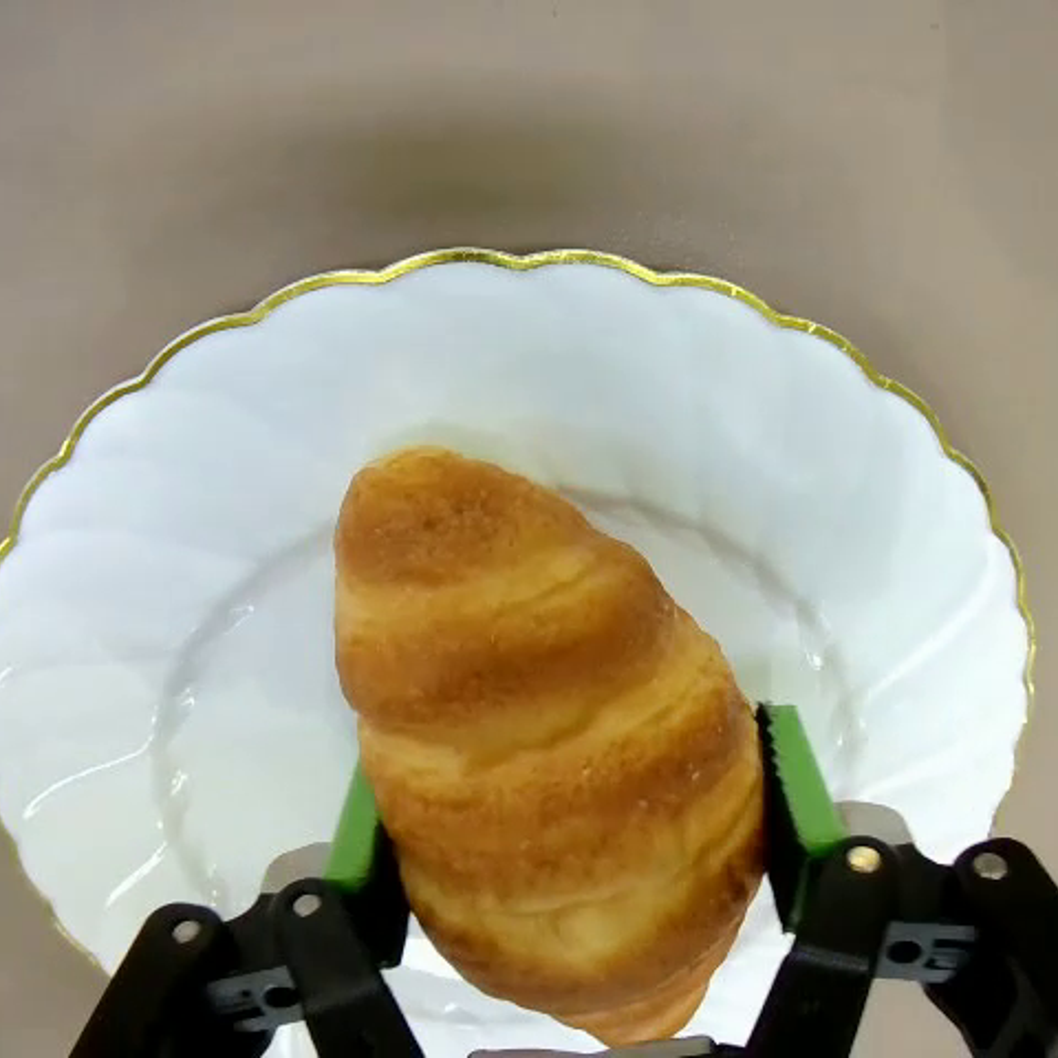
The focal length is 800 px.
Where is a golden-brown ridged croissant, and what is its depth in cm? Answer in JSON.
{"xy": [563, 761], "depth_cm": 10.5}
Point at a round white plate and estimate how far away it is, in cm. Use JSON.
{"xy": [166, 728], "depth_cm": 14.2}
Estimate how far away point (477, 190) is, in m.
0.118
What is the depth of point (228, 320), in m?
0.112
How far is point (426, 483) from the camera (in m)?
0.108
